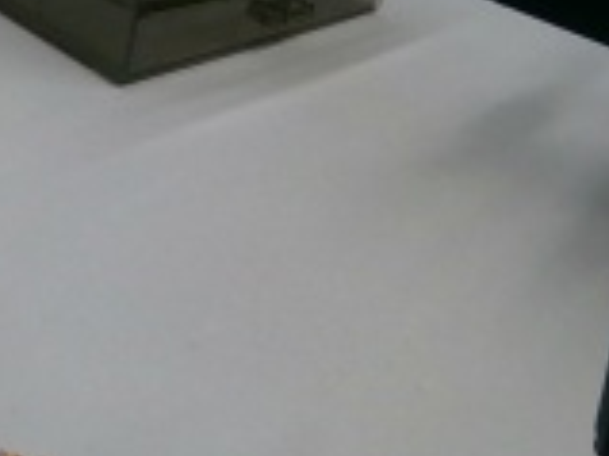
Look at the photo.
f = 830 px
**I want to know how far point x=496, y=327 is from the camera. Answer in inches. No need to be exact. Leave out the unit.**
12

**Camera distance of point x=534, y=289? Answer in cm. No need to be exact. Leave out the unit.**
33

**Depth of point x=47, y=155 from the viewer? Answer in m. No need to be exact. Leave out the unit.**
0.30

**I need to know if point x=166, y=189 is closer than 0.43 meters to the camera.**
yes

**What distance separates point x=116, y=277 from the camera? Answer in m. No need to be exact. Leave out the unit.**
0.26

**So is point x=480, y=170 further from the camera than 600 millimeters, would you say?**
no

